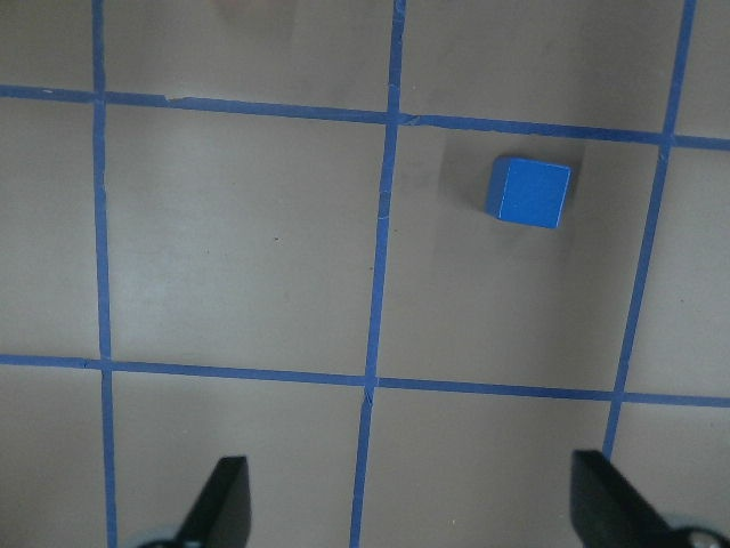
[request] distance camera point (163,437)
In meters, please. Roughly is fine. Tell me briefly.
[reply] The estimated depth of point (163,437) from the camera is 0.51 meters.
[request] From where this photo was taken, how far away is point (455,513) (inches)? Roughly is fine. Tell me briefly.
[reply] The distance from the camera to point (455,513) is 21 inches.
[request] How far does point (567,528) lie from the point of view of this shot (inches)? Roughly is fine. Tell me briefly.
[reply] Point (567,528) has a depth from the camera of 21 inches.
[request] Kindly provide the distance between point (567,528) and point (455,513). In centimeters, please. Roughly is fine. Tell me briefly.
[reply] From point (567,528) to point (455,513) it is 12 centimeters.
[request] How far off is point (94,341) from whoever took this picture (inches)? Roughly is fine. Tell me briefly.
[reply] The z-distance from the camera to point (94,341) is 19 inches.
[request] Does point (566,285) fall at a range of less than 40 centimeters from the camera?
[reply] No
